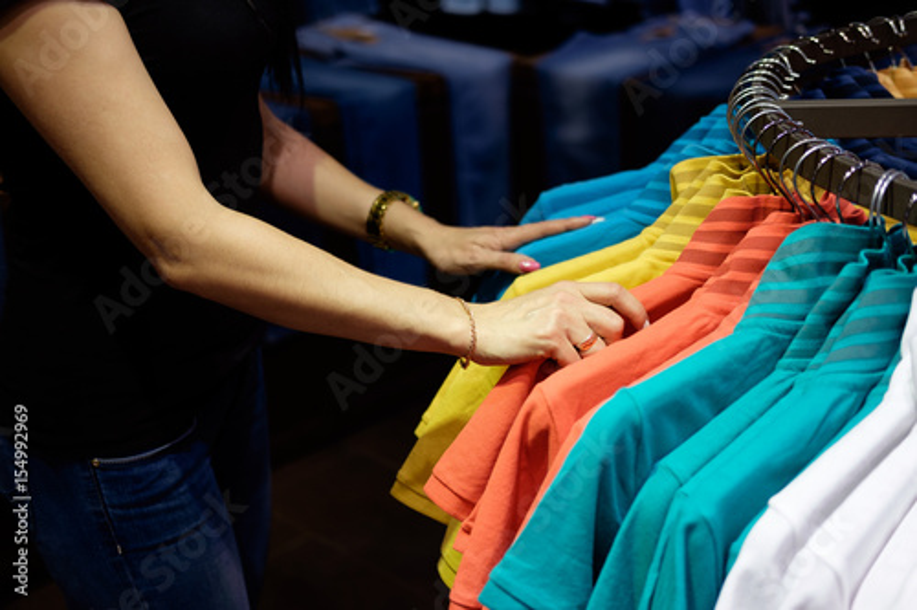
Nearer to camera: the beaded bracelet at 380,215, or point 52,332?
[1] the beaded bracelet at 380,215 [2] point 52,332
2
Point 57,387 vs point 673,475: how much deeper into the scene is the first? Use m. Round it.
0.3 m
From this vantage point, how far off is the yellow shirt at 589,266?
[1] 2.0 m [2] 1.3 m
2
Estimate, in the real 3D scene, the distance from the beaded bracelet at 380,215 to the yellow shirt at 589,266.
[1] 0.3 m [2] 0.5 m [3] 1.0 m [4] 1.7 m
1
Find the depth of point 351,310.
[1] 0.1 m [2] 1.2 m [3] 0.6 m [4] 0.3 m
2
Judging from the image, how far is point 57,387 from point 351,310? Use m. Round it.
0.3 m
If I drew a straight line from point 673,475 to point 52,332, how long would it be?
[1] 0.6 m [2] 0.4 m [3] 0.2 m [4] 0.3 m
1
